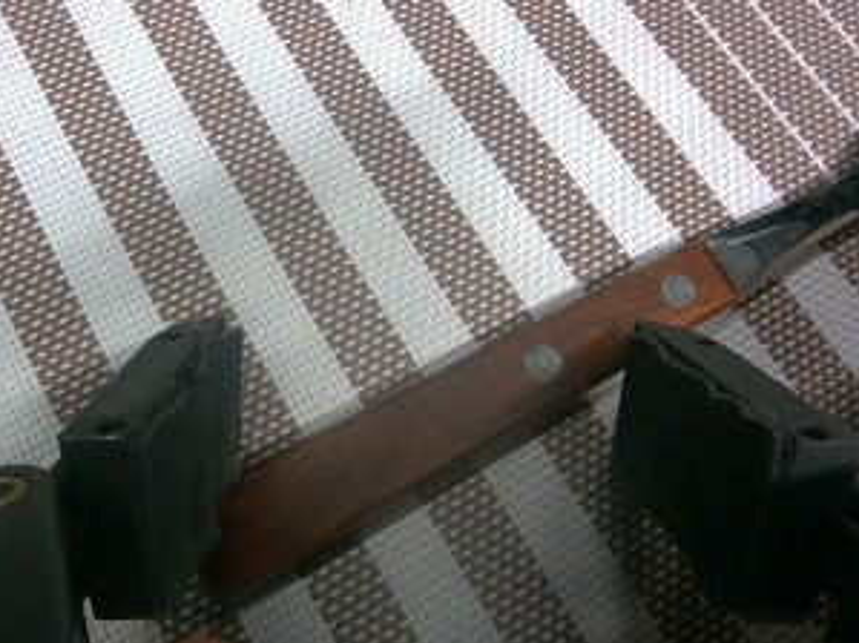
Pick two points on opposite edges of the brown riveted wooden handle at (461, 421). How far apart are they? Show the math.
Actual size ≈ 1.3 cm
Edges: (436, 375), (479, 452)
Apparent size = sqrt((479 - 436)^2 + (452 - 375)^2) = 88 px
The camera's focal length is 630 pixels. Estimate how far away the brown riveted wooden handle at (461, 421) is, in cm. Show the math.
Distance = focal length * actual size / apparent size = 630 * 1.3 / 88 = 9.3 cm
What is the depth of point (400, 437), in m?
0.090
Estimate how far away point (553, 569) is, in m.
0.100
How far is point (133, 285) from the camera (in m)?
0.109
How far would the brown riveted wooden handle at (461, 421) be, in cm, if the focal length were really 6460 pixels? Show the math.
Distance = focal length * actual size / apparent size = 6460 * 1.3 / 88 = 95.4 cm
